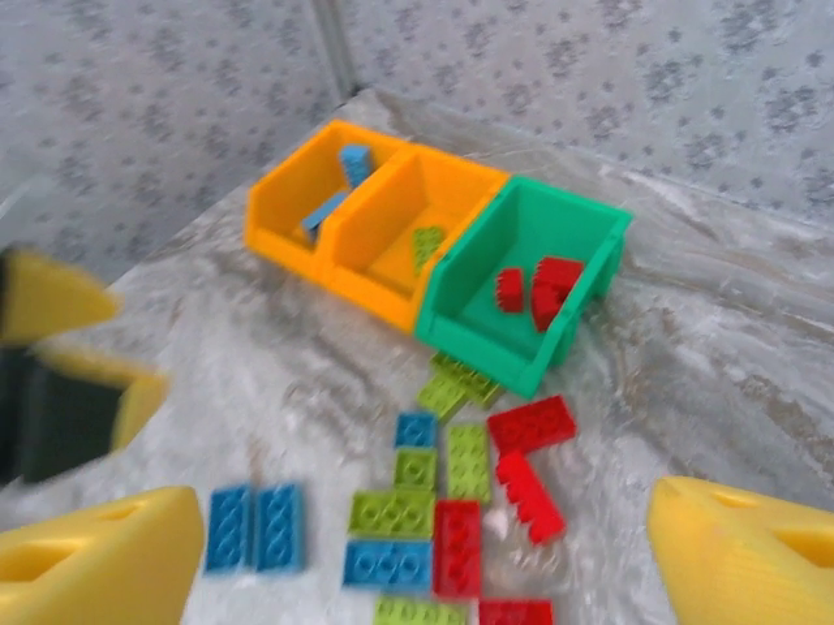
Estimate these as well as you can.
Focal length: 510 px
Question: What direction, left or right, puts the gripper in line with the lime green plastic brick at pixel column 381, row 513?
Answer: The answer is left.

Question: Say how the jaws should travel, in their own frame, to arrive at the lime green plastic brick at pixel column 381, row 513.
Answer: Shift 0.028 m left, 0.226 m down and 0.211 m forward.

